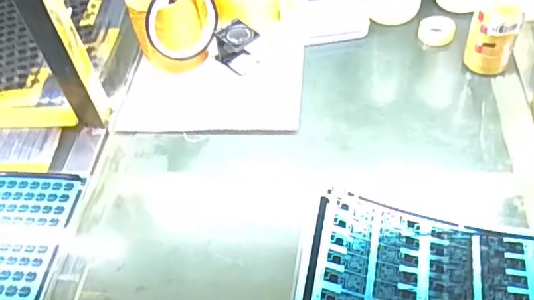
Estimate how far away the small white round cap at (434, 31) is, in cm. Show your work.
Edges: (417, 31), (455, 31)
Real size ≈ 4.8 cm
Apparent size = 455 − 417 = 38 px
Focal length ≈ 510 px
Depth = focal length × real size ÷ apparent size = 510 × 4.8 ÷ 38 = 64.4 cm
